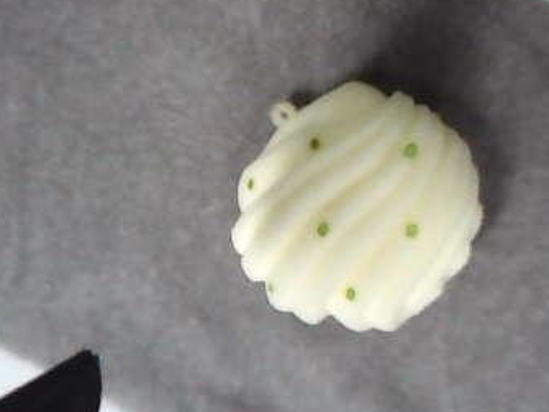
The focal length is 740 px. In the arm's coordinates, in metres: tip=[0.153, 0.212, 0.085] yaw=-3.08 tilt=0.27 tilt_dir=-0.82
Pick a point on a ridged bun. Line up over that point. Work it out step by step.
Ridged bun: pixel (361, 204)
Where the gripper would land: (379, 306)
Gap right in the picture: about -0.004 m
Gap up in the picture: about 0.022 m
Picture right, in the arm's axes = (cos(yaw), sin(yaw)) = (cos(-3.08), sin(-3.08)) = (-0.998, -0.062)
Picture up, in the arm's axes = (-sin(yaw), cos(yaw)) = (0.062, -0.998)
Move = gap right * picture right + gap up * picture up = -0.004 * (-0.998, -0.062) + 0.022 * (0.062, -0.998) = (0.005, -0.022) m
Goal = tip + move = (0.153, 0.212) + (0.005, -0.022) = (0.158, 0.190) m
Distance to move = sqrt(0.005^2 + (-0.022)^2) = 0.023 m
Lined up before moving (within 0.02 m)? 0.023 >= 0.02, so no
